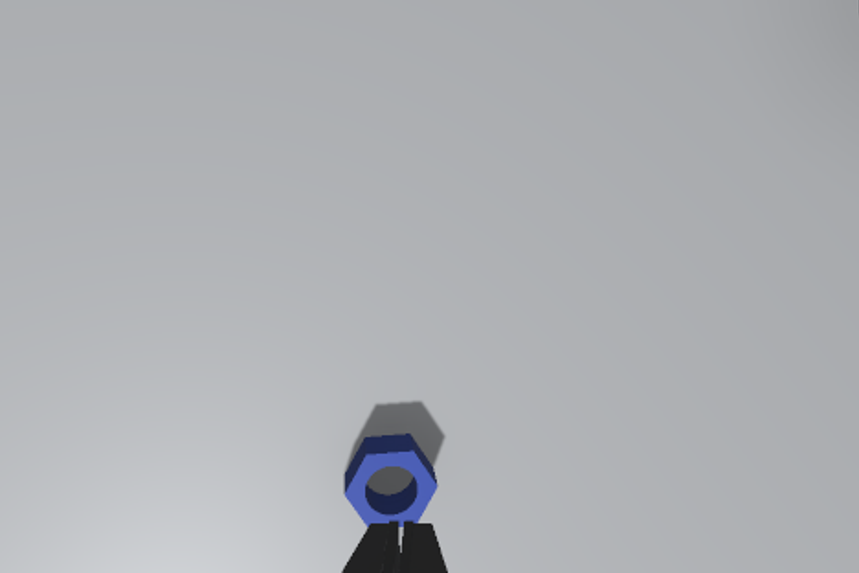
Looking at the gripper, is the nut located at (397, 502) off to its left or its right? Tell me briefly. Hmm, left.
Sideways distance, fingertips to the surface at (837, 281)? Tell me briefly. 13.8 cm right, roughly.
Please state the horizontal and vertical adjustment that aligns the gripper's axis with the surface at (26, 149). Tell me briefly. 11.7 cm left and 4.8 cm up.
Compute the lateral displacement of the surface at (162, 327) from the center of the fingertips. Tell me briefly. 8.3 cm left or so.
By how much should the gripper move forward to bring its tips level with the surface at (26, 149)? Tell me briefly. Approx. 13.0 cm.
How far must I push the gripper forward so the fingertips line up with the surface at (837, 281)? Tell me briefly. Approximately 16.3 cm.
